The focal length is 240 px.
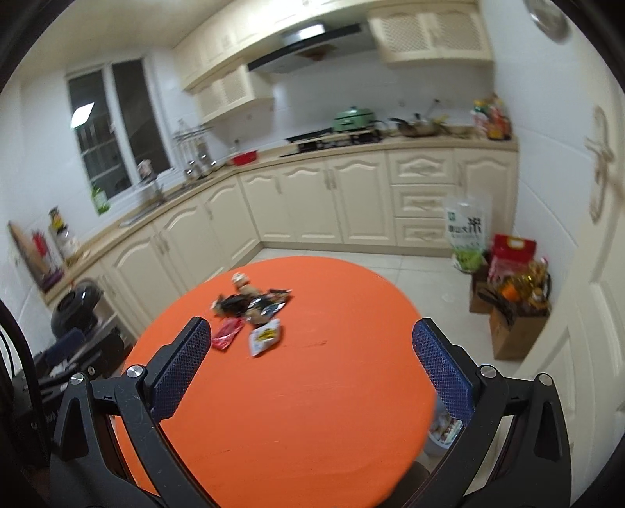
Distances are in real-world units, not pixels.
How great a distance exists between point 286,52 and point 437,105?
3.746 feet

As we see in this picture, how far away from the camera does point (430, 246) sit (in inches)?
57.88

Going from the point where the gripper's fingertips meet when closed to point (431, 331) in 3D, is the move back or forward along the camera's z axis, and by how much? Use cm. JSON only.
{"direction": "back", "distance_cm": 3.8}

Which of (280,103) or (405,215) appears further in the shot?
(280,103)

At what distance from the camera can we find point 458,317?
1.057 meters

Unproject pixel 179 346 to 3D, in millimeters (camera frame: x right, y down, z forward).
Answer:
(-52, 37, 81)

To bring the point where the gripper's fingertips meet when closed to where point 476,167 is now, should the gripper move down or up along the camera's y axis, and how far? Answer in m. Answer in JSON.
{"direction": "up", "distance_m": 0.517}

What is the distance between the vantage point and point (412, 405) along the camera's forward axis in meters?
0.217

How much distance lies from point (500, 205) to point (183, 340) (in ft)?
5.176

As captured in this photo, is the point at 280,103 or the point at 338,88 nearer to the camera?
the point at 338,88

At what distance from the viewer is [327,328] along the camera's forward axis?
35.9 centimetres

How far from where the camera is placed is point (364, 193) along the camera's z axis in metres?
1.494

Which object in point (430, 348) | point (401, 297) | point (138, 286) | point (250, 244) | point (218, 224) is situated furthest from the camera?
point (250, 244)

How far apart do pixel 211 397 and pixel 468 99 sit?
2.063 meters

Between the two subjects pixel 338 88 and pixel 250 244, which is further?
pixel 250 244

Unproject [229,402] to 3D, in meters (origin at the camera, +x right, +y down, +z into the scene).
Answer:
(-0.110, 0.204, 0.271)

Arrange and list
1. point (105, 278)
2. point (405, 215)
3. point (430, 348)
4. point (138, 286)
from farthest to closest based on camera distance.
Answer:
point (405, 215) → point (138, 286) → point (105, 278) → point (430, 348)

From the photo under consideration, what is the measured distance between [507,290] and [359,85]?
172.3 cm

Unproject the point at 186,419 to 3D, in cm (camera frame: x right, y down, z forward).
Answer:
(-17.4, 23.5, 24.6)

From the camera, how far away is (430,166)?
120.2 cm

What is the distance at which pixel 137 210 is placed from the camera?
1559 mm

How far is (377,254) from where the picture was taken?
170.6 cm

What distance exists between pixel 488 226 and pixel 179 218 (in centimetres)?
195.3

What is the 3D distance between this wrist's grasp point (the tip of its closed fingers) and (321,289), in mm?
316

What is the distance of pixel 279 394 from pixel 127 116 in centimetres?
239.0

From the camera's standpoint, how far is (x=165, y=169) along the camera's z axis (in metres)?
1.848

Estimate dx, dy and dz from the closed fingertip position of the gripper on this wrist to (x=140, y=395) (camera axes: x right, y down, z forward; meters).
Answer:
(-0.056, 0.010, -0.075)
